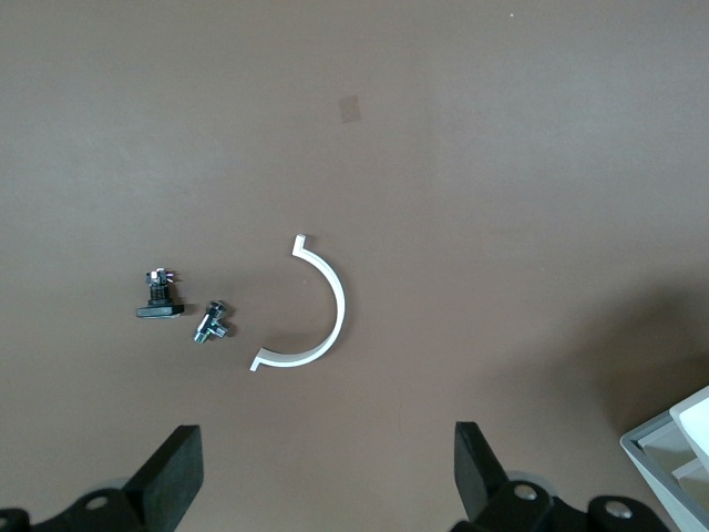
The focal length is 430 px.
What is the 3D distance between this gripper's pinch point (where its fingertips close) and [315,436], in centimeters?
47.6

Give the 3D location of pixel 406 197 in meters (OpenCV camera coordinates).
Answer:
(0.060, -0.091, 0.536)

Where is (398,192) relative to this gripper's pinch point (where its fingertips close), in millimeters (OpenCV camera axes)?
(60, -160, 371)

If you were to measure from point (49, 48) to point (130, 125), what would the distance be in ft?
0.43

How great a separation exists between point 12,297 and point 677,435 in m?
0.91

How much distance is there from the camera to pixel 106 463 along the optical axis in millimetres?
631

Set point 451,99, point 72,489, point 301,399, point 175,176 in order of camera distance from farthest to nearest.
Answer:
point 72,489 > point 301,399 > point 175,176 > point 451,99

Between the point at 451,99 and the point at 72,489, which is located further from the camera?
the point at 72,489

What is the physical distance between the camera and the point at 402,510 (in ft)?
2.04

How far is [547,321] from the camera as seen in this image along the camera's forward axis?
1.825ft

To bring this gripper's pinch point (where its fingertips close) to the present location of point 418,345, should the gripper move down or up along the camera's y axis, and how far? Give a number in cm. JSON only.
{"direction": "down", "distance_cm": 3.7}

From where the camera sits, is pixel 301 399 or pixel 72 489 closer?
pixel 301 399

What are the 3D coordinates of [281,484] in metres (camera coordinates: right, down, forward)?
(-0.111, 0.313, 0.624)

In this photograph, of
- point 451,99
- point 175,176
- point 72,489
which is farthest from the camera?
point 72,489

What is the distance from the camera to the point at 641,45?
488 millimetres

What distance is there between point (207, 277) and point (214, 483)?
31.1 cm

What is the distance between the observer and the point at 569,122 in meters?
0.51

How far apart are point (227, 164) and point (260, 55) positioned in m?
0.14

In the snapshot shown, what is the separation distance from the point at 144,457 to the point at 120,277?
269 millimetres

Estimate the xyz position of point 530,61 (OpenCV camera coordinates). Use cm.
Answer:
(20.1, -24.5, 49.8)

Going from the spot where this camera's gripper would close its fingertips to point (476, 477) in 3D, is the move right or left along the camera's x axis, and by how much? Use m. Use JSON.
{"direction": "right", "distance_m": 0.044}

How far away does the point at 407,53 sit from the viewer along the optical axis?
0.50 meters

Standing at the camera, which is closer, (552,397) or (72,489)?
(552,397)

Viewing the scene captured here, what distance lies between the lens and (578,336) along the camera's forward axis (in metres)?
0.56

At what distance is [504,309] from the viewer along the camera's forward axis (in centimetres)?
55.6

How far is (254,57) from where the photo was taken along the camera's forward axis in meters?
0.51

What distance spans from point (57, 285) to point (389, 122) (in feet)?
1.63
